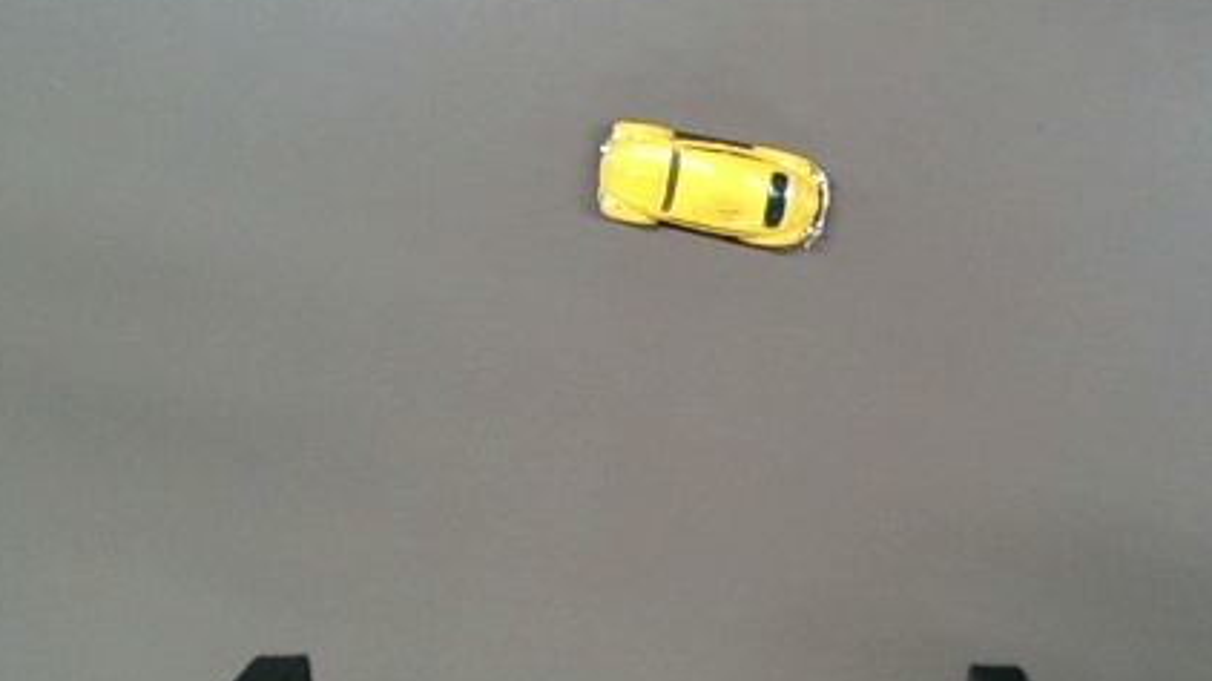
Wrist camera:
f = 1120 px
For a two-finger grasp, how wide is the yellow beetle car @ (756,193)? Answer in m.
~0.045 meters.
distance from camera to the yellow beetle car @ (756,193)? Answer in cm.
~50.8 centimeters.
